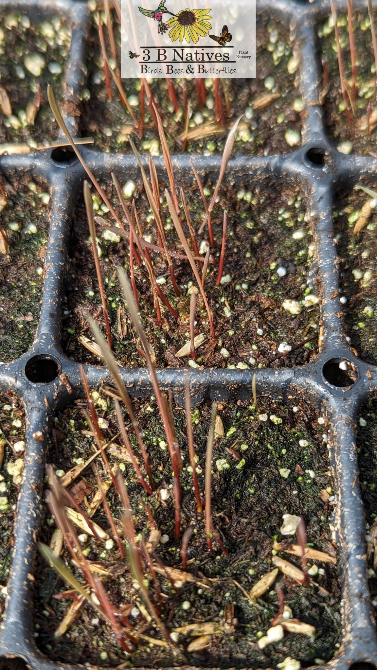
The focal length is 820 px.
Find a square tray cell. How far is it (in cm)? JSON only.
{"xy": [237, 304], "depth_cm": 17.1}
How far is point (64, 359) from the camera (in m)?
0.160
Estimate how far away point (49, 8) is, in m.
0.210
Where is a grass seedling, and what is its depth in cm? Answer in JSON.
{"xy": [155, 391], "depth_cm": 12.4}
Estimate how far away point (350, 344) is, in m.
0.164
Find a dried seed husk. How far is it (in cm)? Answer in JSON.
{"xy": [308, 553], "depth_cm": 14.4}
